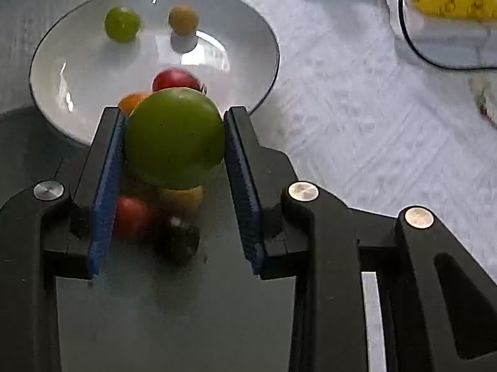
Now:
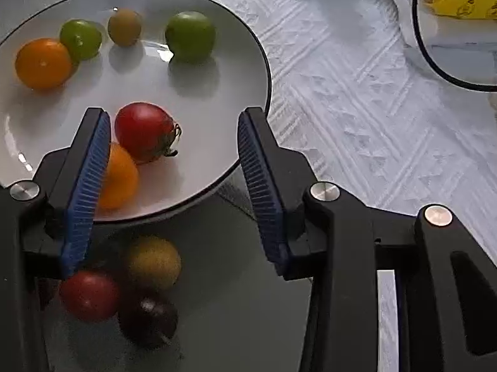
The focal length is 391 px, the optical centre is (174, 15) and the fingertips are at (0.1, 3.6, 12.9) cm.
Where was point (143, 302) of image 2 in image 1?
[171, 219]
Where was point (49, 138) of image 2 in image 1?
[96, 98]
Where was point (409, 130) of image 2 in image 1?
[396, 104]
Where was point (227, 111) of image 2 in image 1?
[242, 83]
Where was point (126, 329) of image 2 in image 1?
[156, 245]
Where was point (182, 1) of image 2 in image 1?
out of view
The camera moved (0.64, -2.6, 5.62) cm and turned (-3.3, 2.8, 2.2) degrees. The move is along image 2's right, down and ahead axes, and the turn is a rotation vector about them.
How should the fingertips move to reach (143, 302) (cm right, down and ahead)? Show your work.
Match in image 1: (171, 219)
Lens distortion: too large to triangulate
Depth ≈ 13.1 cm
Right of the camera ≈ -1.3 cm
Down from the camera ≈ 12.1 cm
From the fingertips = (right, down, depth) − fingertips = (-1.3, 12.1, 13.1) − (0.1, 3.6, 12.9) = (-1.4, 8.5, 0.2) cm
Between the fingers? no
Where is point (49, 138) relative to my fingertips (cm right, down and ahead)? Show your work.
Match in image 1: (96, 98)
Lens distortion: too large to triangulate
Depth ≈ 21.8 cm
Right of the camera ≈ -7.5 cm
Down from the camera ≈ 7.5 cm
From the fingertips = (right, down, depth) − fingertips = (-7.5, 7.5, 21.8) − (0.1, 3.6, 12.9) = (-7.6, 3.9, 8.9) cm
Between the fingers? no
